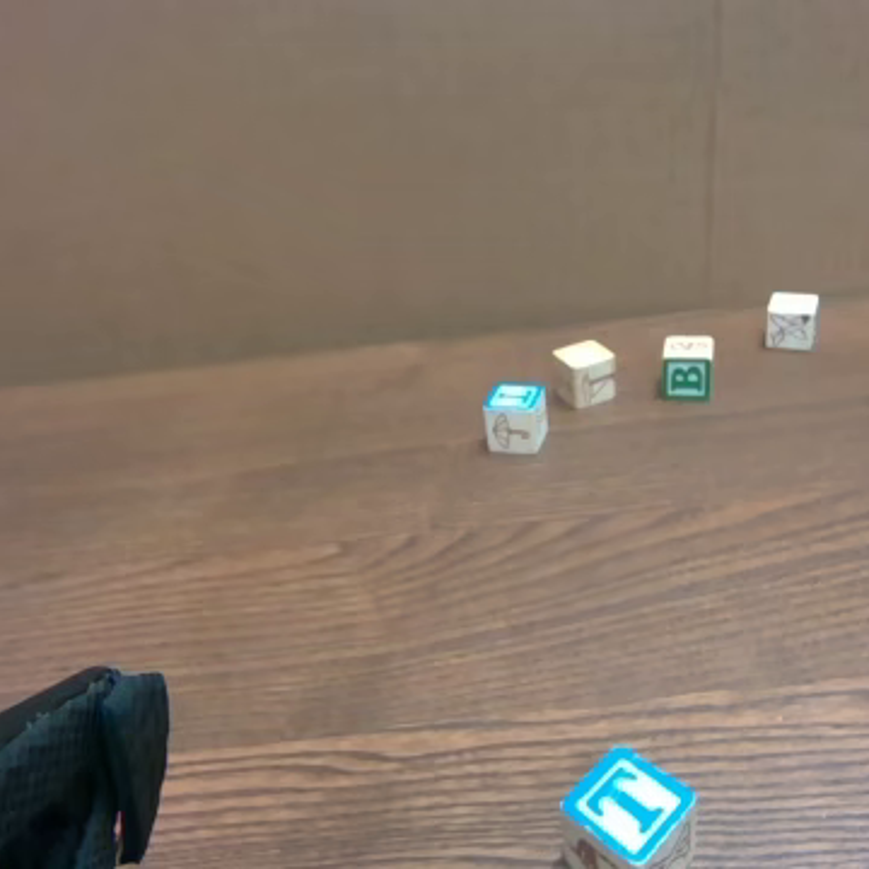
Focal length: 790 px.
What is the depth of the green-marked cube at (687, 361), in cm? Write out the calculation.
Physical size ~ 4.0 cm
Edge pixels: (687, 336), (687, 399)
Size in the image = 399 - 336 = 63 px
Depth = focal length * physical size / size in the image = 790 * 4.0 / 63 = 50.2 cm
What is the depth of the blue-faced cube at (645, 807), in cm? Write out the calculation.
Physical size ~ 3.8 cm
Edge pixels: (563, 807), (693, 807)
Size in the image = 693 - 563 = 130 px
Depth = focal length * physical size / size in the image = 790 * 3.8 / 130 = 23.1 cm
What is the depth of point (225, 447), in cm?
50.7
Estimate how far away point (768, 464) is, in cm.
42.7
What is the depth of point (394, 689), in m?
0.317
